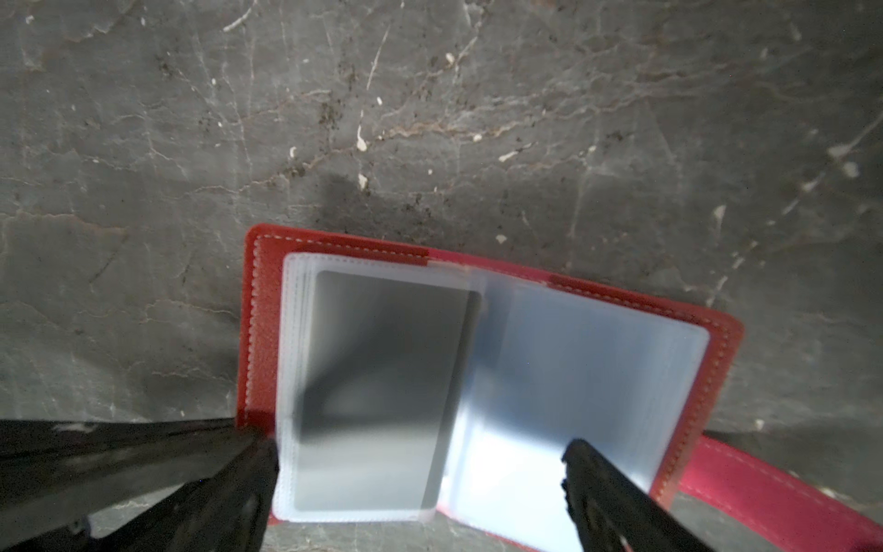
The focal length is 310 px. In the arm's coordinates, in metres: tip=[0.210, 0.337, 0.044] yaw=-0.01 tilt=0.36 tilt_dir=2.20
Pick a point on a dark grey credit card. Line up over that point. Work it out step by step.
Dark grey credit card: at (382, 382)
Spot straight below the gripper: (429, 421)
Gap right in the picture ≈ -0.014 m
Gap up in the picture ≈ 0.015 m
Picture right, in the arm's axes = (cos(yaw), sin(yaw)) = (cos(-0.01), sin(-0.01)) = (1.000, -0.010)
Picture up, in the arm's axes = (-sin(yaw), cos(yaw)) = (0.010, 1.000)
Move = gap right × picture right + gap up × picture up = -0.014 × (1.000, -0.010) + 0.015 × (0.010, 1.000) = (-0.014, 0.015) m
New position = tip + move = (0.210, 0.337) + (-0.014, 0.015) = (0.196, 0.352) m
Length of the move = √((-0.014)² + 0.015²) = 0.021 m
Lined up already (within 0.02 m)? 0.021 ≥ 0.02, so no
